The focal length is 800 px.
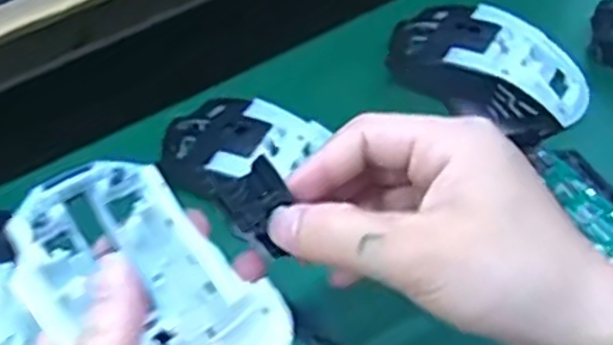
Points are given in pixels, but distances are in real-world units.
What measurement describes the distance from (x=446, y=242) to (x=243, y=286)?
0.075 m

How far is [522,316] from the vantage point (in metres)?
0.261

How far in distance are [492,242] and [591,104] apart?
0.216 metres

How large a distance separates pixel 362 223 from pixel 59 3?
0.287 meters

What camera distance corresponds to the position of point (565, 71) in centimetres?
45.0

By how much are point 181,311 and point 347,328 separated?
10.5 centimetres

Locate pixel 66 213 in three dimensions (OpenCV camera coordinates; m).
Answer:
(-0.084, 0.015, 0.285)

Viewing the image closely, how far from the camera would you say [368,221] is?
10.72 inches

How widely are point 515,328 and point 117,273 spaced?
132 mm

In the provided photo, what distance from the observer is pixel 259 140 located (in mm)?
413

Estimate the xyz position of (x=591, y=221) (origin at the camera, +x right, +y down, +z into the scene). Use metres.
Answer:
(0.146, 0.025, 0.399)

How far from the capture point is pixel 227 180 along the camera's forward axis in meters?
0.405

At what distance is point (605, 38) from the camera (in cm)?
45.5

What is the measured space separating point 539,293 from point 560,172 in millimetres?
171

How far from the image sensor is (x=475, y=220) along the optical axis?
266mm

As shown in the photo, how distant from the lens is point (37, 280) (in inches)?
11.03

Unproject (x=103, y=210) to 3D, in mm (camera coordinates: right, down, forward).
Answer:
(-75, 14, 300)

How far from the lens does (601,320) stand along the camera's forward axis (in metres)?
0.259
